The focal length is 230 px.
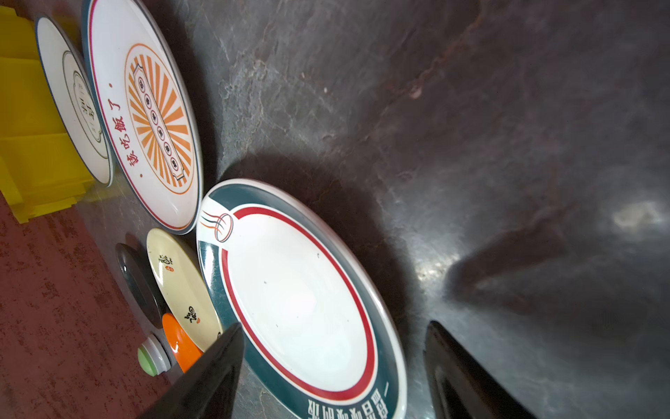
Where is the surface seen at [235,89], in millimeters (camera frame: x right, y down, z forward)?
(-57, -63, 140)

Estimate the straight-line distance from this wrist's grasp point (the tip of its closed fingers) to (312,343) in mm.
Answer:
81

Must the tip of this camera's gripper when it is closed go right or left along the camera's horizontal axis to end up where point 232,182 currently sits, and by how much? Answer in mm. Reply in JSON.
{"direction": "left", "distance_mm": 56}

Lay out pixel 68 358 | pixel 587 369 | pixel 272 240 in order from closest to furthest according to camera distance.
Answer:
pixel 587 369, pixel 272 240, pixel 68 358

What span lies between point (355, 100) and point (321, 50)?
0.025m

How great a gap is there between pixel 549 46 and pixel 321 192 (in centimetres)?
9.7

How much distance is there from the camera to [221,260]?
0.643ft

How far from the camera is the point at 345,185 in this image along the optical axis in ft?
0.383

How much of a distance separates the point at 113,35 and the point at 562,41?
0.286 metres

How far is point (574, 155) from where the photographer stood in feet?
0.223

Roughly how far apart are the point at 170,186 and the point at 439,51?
23.9 cm

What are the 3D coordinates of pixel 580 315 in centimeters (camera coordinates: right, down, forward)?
(8.4, 3.5, 7.8)

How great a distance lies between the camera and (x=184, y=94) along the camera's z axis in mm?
146

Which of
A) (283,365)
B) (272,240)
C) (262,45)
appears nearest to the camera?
(262,45)

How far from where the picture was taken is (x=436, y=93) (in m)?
0.083

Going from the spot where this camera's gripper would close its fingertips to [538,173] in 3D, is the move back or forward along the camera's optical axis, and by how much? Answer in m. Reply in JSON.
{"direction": "back", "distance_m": 0.021}

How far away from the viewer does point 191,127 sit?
15.2 centimetres

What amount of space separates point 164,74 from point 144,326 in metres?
0.679

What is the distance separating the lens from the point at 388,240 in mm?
112

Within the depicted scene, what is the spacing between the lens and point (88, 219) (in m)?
0.583

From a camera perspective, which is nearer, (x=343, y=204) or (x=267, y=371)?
(x=343, y=204)

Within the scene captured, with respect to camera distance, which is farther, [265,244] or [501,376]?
[265,244]

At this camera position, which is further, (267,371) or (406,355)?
(267,371)

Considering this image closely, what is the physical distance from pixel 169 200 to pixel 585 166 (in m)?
0.282

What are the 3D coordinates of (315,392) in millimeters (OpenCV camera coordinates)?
(-11, 129, 170)

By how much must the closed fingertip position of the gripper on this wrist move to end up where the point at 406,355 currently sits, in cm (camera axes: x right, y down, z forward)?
(4.2, 2.7, 3.3)

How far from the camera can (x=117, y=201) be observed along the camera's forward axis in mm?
378
